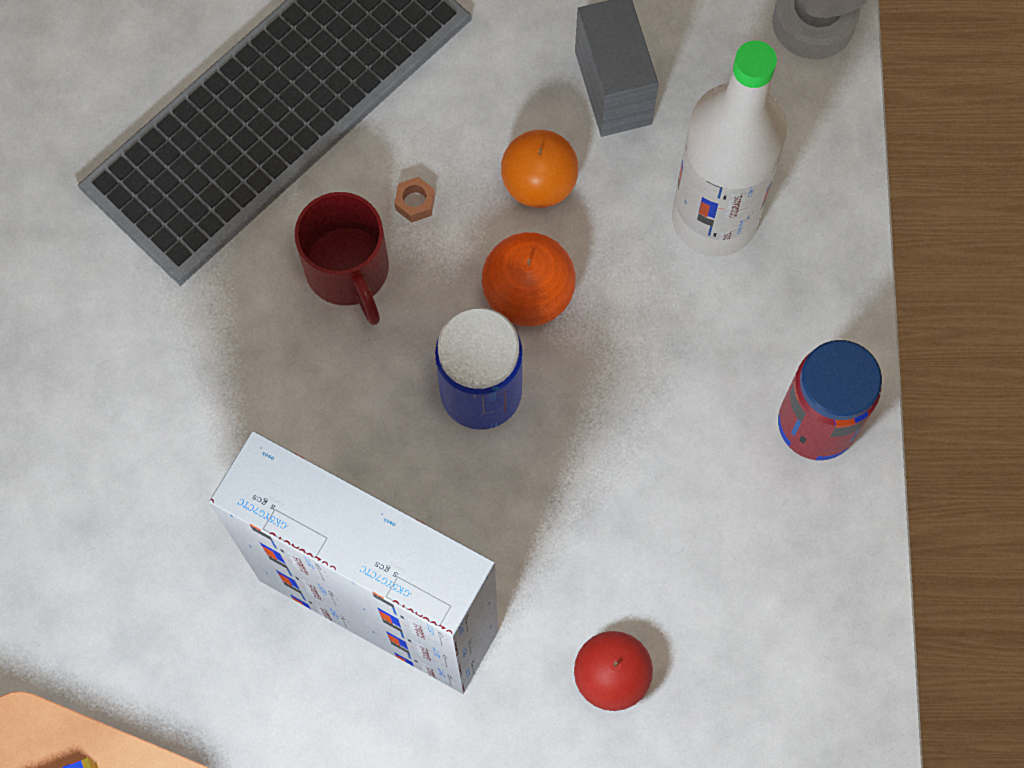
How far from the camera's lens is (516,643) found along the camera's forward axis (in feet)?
5.16

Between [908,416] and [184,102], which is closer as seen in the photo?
[184,102]

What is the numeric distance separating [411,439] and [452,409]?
53 mm

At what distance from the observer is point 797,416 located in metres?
1.54

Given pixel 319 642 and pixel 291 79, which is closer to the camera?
pixel 319 642

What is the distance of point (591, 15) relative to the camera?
1.65m

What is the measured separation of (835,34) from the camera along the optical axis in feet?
5.57

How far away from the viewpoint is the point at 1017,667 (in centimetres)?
243.1

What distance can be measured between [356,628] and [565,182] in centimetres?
41.8

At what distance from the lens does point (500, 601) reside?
1.58 m

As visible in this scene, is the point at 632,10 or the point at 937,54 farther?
the point at 937,54

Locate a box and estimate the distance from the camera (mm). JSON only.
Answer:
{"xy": [360, 561], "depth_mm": 1311}

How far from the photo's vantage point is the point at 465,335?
1.52 meters

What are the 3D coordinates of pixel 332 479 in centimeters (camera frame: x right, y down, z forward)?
(-12.4, 6.6, 132.8)

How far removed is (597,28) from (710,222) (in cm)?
19.8

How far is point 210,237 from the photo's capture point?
166.4 cm

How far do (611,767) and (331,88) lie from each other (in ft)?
2.09

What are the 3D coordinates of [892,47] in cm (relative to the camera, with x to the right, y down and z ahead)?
(53.1, -47.0, 268.7)
